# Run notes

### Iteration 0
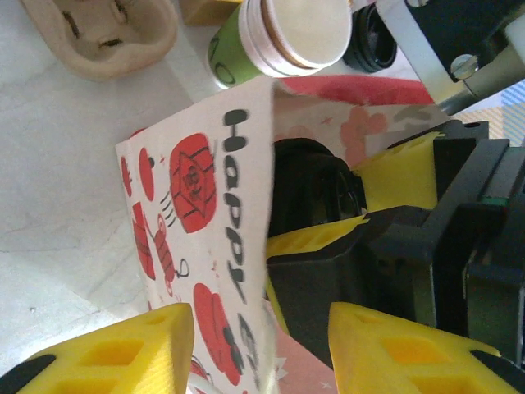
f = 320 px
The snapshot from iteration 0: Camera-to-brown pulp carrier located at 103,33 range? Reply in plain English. The brown pulp carrier located at 103,33 lies at roughly 0.284 m from the camera.
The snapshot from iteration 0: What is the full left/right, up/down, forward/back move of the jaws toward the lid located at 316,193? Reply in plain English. The three-part move needed to put the fingertips on the lid located at 316,193 is 0.028 m right, 0.005 m up and 0.075 m forward.

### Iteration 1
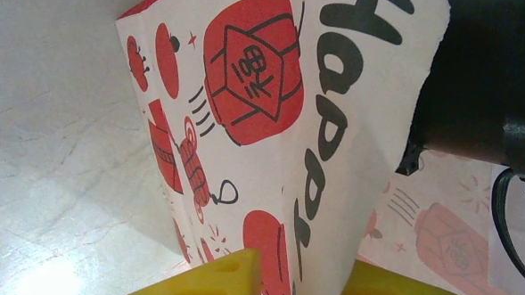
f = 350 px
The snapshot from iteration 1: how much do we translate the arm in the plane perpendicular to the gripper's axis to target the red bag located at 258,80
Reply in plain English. Aiming the tool tip at the red bag located at 258,80 without moving forward requires 0.008 m left and 0.037 m up.

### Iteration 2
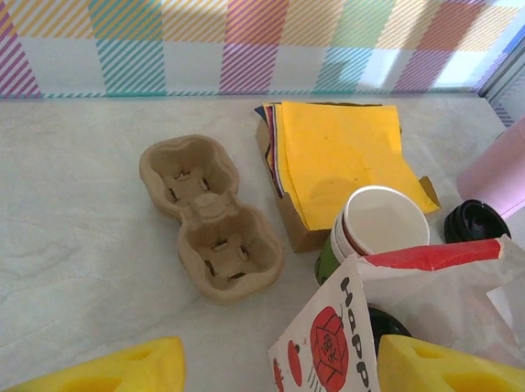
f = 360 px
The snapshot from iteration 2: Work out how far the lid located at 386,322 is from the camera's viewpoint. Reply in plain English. The lid located at 386,322 sits 0.307 m from the camera.
